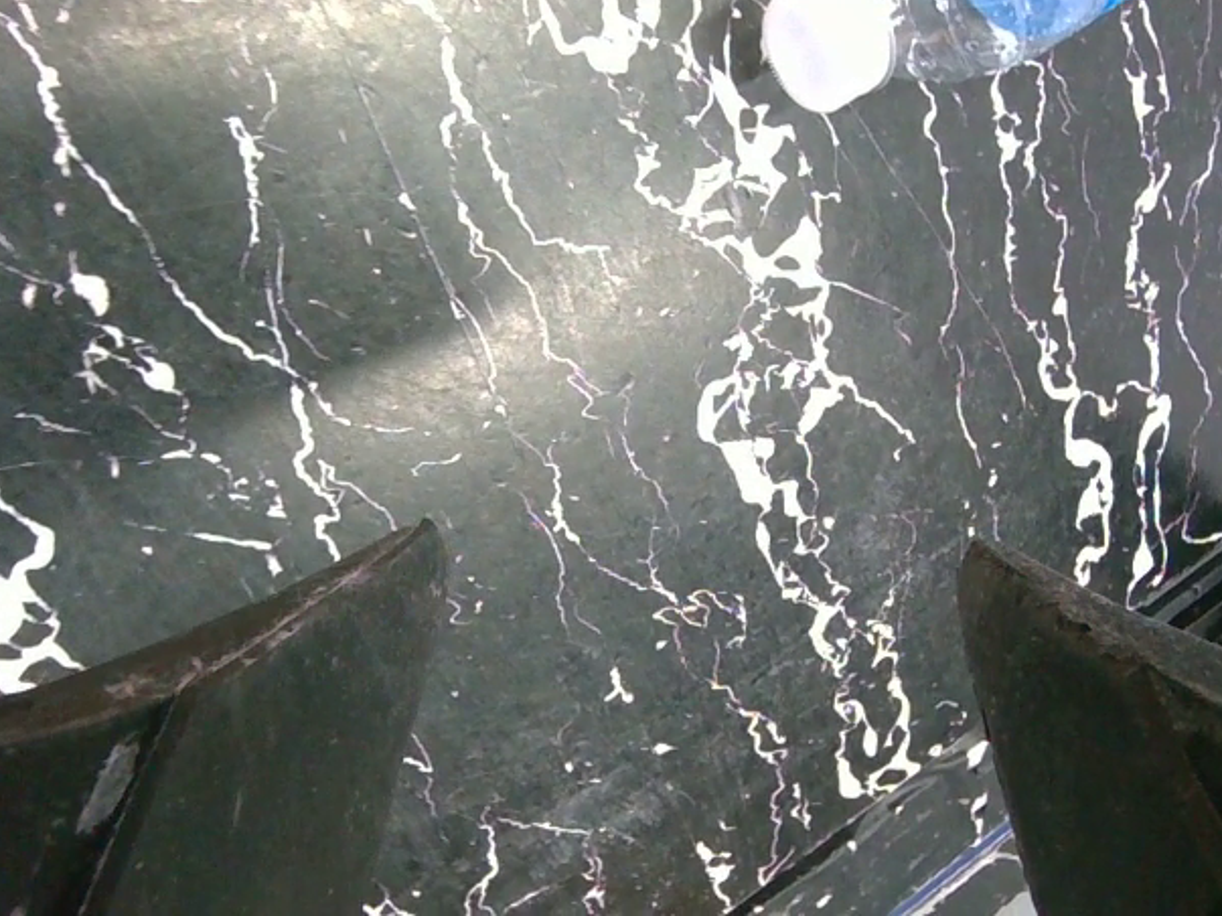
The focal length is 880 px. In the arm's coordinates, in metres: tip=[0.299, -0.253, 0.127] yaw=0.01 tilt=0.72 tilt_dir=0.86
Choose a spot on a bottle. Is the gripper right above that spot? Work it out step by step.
Bottle: at (941, 13)
Going straight down, the gripper lands at: (503, 388)
Error right in the image ≈ 0.101 m
Error up in the image ≈ 0.093 m
Image right, in the arm's axes = (cos(yaw), sin(yaw)) = (cos(0.01), sin(0.01)) = (1.000, 0.010)
Image up, in the arm's axes = (-sin(yaw), cos(yaw)) = (-0.010, 1.000)
Move = error right × image right + error up × image up = 0.101 × (1.000, 0.010) + 0.093 × (-0.010, 1.000) = (0.100, 0.094) m
Goal = tip + move = (0.299, -0.253) + (0.100, 0.094) = (0.399, -0.159) m
Length of the move = √(0.100² + 0.094²) = 0.137 m
Lined up (within 0.02 m)? 0.137 ≥ 0.02, so no
